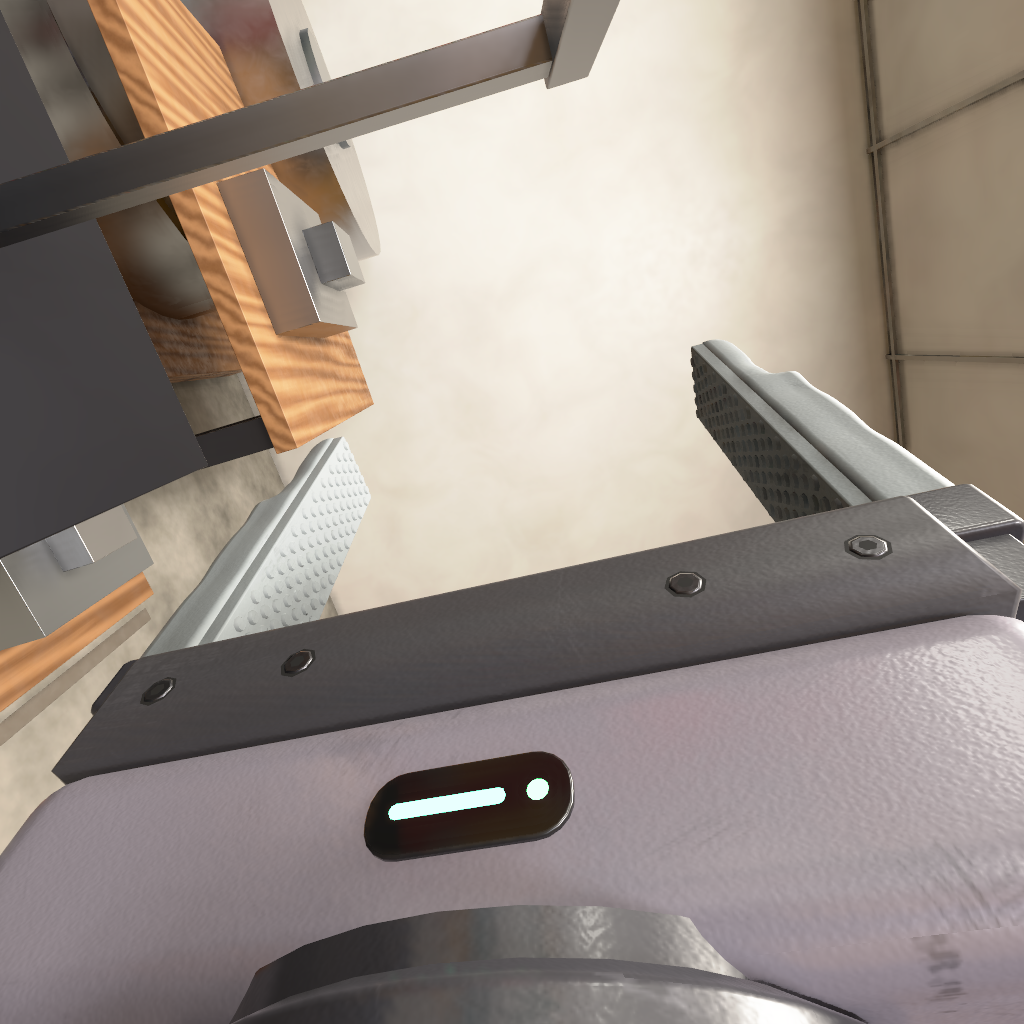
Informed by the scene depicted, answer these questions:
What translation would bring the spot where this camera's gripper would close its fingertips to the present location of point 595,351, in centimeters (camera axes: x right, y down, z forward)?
(43.7, -81.7, 282.2)

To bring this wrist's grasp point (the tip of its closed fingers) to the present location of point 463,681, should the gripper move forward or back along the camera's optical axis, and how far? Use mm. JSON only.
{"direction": "back", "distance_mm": 119}

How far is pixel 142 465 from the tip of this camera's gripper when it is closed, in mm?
604

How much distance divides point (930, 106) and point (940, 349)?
1.04 meters

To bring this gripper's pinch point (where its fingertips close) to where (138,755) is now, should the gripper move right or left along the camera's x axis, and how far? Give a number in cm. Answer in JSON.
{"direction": "left", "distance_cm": 4.7}

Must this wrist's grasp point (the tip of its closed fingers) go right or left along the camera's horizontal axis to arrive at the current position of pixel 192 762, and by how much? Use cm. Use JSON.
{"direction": "left", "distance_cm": 3.9}

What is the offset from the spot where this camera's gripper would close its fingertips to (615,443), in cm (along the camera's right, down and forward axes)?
(56.8, -35.0, 296.7)

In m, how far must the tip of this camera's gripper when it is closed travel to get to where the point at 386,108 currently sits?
0.37

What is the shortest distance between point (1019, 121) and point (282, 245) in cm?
264.9

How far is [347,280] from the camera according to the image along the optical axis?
150.6cm

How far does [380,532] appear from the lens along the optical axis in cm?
320.7

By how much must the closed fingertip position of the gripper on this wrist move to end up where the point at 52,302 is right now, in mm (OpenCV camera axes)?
(-456, -179, 380)

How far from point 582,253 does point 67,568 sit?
2.58 m

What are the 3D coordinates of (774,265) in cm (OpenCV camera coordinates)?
(135.2, -127.0, 294.3)

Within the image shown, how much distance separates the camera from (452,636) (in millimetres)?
71

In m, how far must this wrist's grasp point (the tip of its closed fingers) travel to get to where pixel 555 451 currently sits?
2.98

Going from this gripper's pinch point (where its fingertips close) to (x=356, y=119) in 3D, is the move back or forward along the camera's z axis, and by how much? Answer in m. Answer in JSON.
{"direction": "forward", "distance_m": 0.239}

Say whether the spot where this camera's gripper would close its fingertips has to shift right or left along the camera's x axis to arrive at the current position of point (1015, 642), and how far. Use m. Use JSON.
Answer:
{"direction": "right", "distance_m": 0.042}

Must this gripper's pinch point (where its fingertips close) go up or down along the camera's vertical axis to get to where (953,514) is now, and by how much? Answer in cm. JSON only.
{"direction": "down", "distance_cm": 2.8}

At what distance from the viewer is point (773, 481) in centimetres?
12.3
